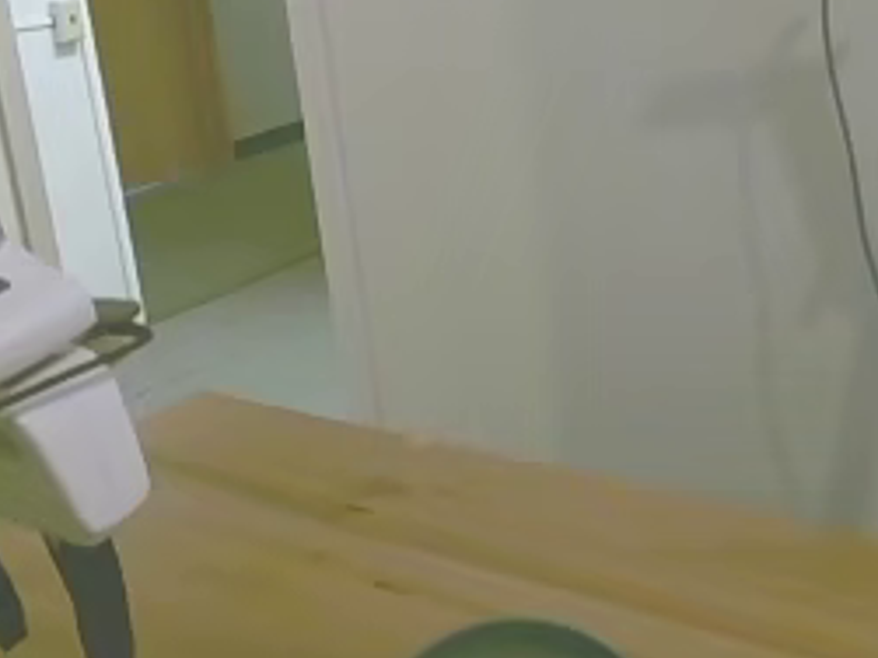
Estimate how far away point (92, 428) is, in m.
0.562
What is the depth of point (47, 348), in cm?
55.6
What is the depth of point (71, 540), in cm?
59.5
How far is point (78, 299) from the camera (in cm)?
57.1
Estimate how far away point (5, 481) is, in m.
0.592
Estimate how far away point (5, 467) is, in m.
0.587
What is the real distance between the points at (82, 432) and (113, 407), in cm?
1.8
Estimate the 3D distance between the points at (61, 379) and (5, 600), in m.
0.192
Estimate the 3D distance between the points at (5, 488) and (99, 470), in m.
0.059
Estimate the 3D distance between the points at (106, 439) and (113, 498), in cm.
2.5
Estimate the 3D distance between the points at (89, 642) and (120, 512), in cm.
8.8
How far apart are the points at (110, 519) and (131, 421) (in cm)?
4.1
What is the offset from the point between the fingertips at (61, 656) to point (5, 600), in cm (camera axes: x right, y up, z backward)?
-3.3, 2.2, -2.1
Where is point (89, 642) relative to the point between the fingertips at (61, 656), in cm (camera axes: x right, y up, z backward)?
2.5, 2.2, 5.1
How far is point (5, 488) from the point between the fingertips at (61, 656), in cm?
12.3
